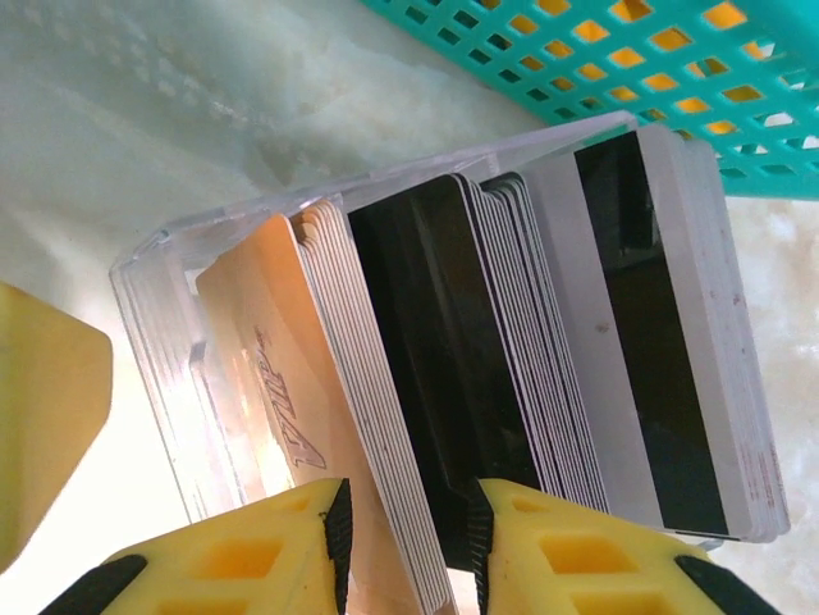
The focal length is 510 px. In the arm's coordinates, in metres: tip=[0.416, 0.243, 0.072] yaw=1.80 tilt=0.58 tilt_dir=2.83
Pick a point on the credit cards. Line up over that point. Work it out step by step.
Credit cards: pixel (435, 373)
Where the gripper would land: (413, 503)
Error right in the image ≈ 0.006 m
Error up in the image ≈ 0.024 m
Image right, in the arm's axes = (cos(yaw), sin(yaw)) = (cos(1.80), sin(1.80)) = (-0.227, 0.974)
Image up, in the arm's axes = (-sin(yaw), cos(yaw)) = (-0.974, -0.227)
Move = error right × image right + error up × image up = 0.006 × (-0.227, 0.974) + 0.024 × (-0.974, -0.227) = (-0.025, 0.000) m
Goal = tip + move = (0.416, 0.243) + (-0.025, 0.000) = (0.391, 0.243) m
Distance to move = √((-0.025)² + 0.000²) = 0.025 m
Lined up before the move (within 0.02 m)? 0.025 ≥ 0.02, so no
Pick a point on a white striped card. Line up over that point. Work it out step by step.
White striped card: pixel (652, 335)
Where the gripper would land: (413, 503)
Error right in the image ≈ 0.048 m
Error up in the image ≈ 0.032 m
Image right, in the arm's axes = (cos(yaw), sin(yaw)) = (cos(1.80), sin(1.80)) = (-0.227, 0.974)
Image up, in the arm's axes = (-sin(yaw), cos(yaw)) = (-0.974, -0.227)
Move = error right × image right + error up × image up = 0.048 × (-0.227, 0.974) + 0.032 × (-0.974, -0.227) = (-0.042, 0.039) m
Goal = tip + move = (0.416, 0.243) + (-0.042, 0.039) = (0.374, 0.282) m
Distance to move = √((-0.042)² + 0.039²) = 0.057 m
Lined up before the move (within 0.02 m)? 0.057 ≥ 0.02, so no
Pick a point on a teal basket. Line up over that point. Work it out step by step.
Teal basket: pixel (664, 65)
Where the gripper would land: (413, 503)
Error right in the image ≈ 0.057 m
Error up in the image ≈ 0.090 m
Image right, in the arm's axes = (cos(yaw), sin(yaw)) = (cos(1.80), sin(1.80)) = (-0.227, 0.974)
Image up, in the arm's axes = (-sin(yaw), cos(yaw)) = (-0.974, -0.227)
Move = error right × image right + error up × image up = 0.057 × (-0.227, 0.974) + 0.090 × (-0.974, -0.227) = (-0.101, 0.035) m
Goal = tip + move = (0.416, 0.243) + (-0.101, 0.035) = (0.315, 0.278) m
Distance to move = √((-0.101)² + 0.035²) = 0.107 m
Lined up before the move (within 0.02 m)? 0.107 ≥ 0.02, so no
